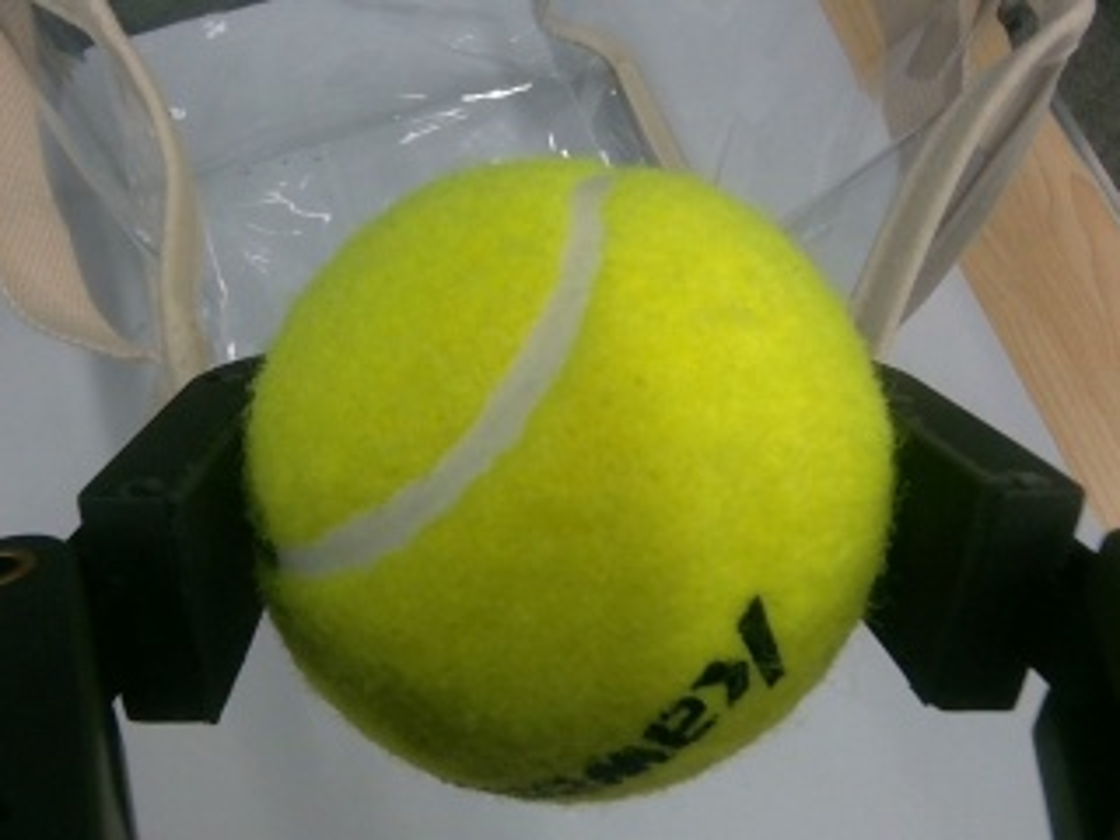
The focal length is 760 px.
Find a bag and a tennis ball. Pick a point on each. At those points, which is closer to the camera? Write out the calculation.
Bag: pixel (327, 120), depth ~ 36.2 cm
Tennis ball: pixel (572, 474), depth ~ 6.3 cm
Compare the depths: 6.3 < 36.2
Closer to the camera: tennis ball
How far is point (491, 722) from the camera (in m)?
0.068
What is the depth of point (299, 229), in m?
0.348
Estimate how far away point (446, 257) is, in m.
0.072
